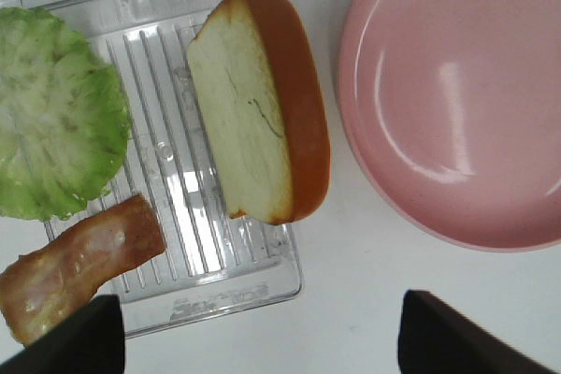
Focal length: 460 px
How far apart are the fingertips and the plate near <450, 83>? 24.1 centimetres.
